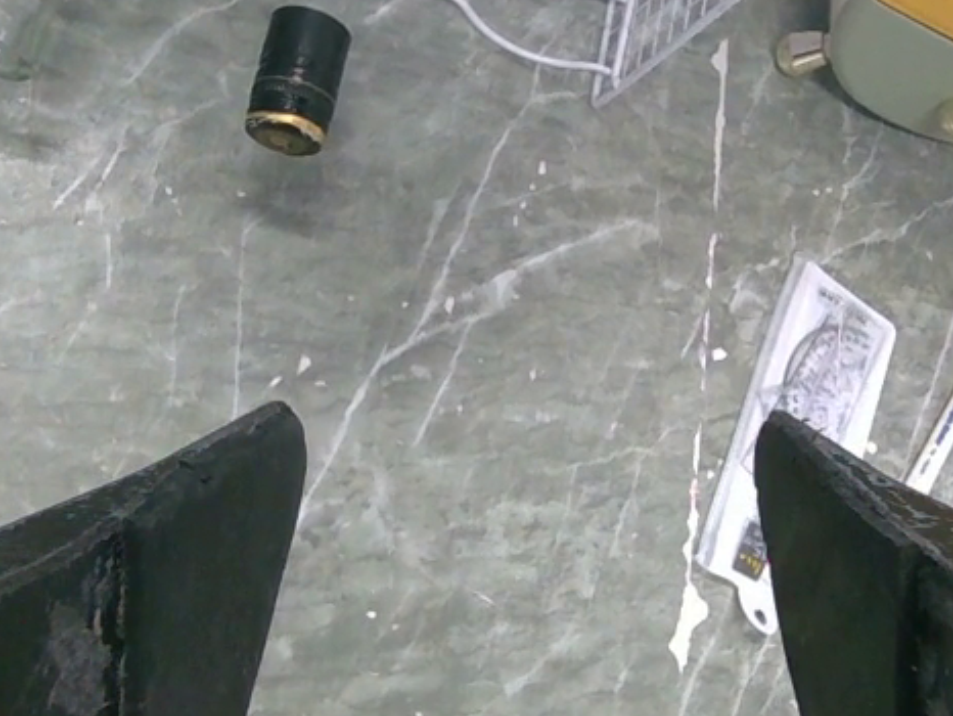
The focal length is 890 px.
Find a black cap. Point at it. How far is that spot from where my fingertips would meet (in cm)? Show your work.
Where the fingertips would meet: pixel (527, 422), depth ≈ 14.9 cm
Black cap: pixel (293, 99), depth ≈ 30.6 cm
Forward = object depth − fingertip depth = 30.6 − 14.9 = 15.7 cm
Right of the fingertips ≈ -8.8 cm
Down from the fingertips ≈ -9.4 cm
Distance = √(forward² + right² + down²) = √(15.7² + (-8.8)² + (-9.4)²) = 20.3 cm
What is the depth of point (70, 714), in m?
0.080
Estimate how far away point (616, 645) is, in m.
0.393
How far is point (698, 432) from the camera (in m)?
0.434
